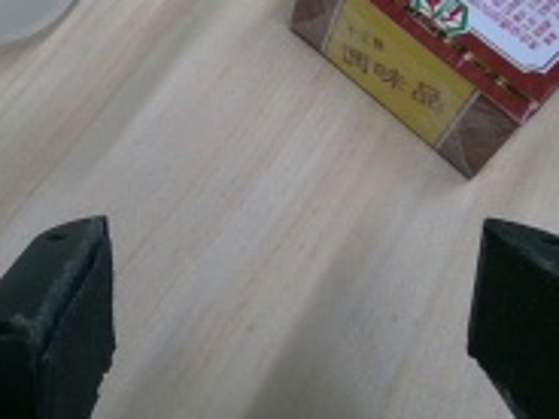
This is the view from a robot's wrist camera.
**How far away from the viewer does the point at (445, 50) sit? A rough figure will do.**
14 centimetres

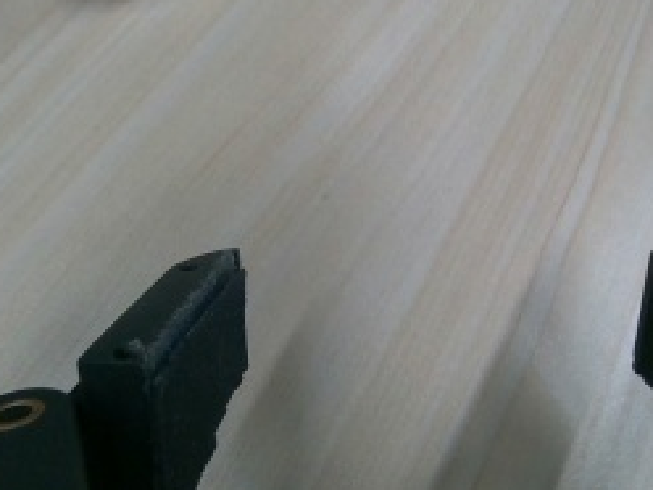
**How far away from the viewer does the point at (167, 335) sit? A rough figure will do.**
7 centimetres

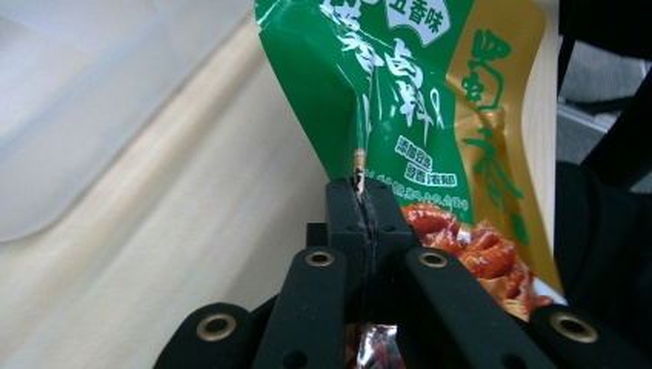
**How far away from the viewer does the point at (403, 345) sit? A rough figure will do.**
7 centimetres

